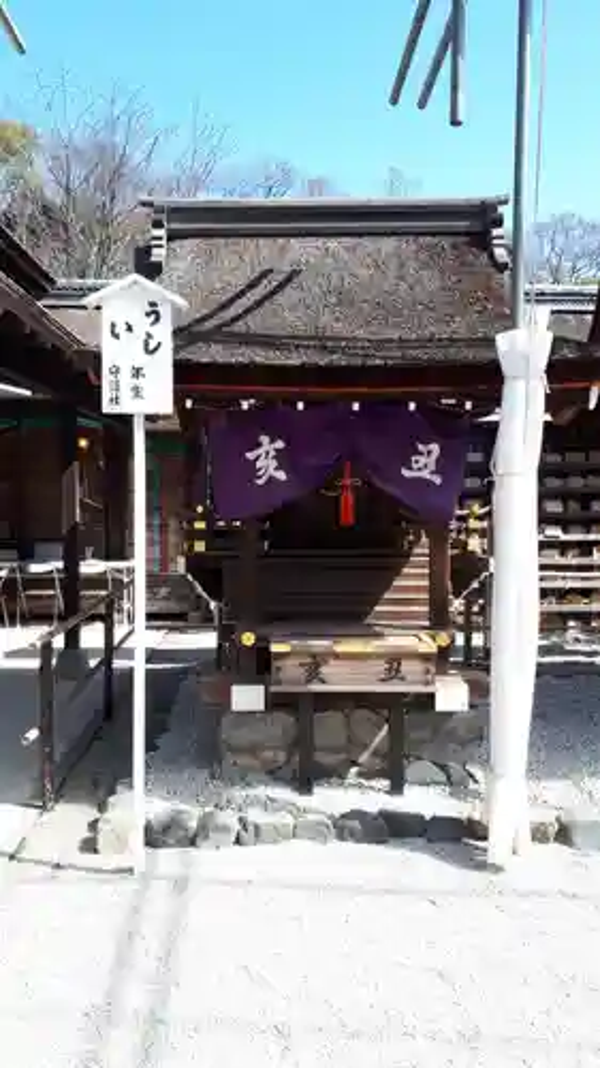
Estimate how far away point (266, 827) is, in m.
5.492
